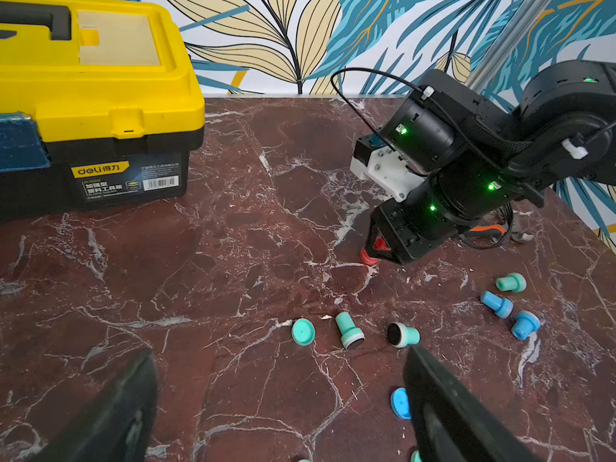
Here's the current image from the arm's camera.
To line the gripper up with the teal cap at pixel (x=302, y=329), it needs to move 24mm to the right.
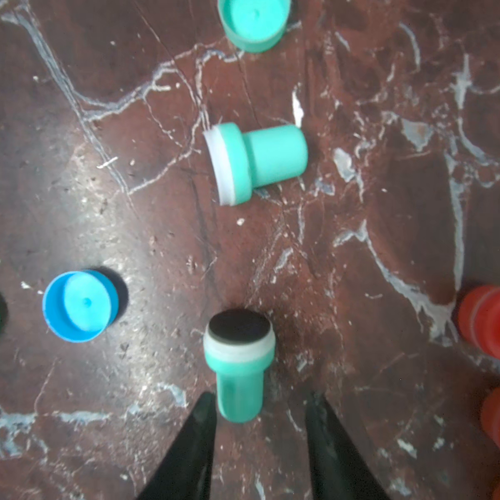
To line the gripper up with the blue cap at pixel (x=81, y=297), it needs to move 75mm to the left.
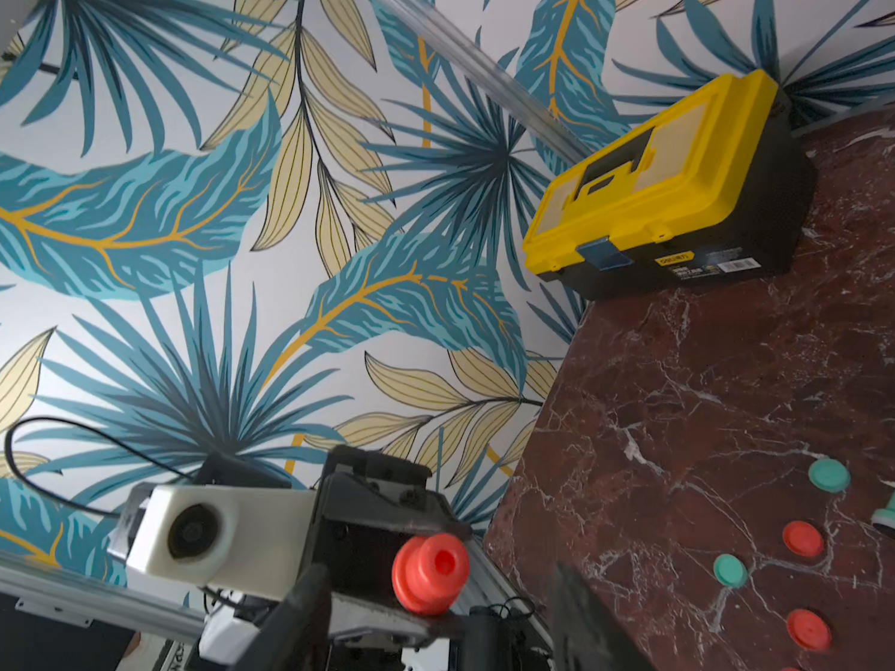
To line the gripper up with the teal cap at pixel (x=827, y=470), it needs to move 349mm to the right.
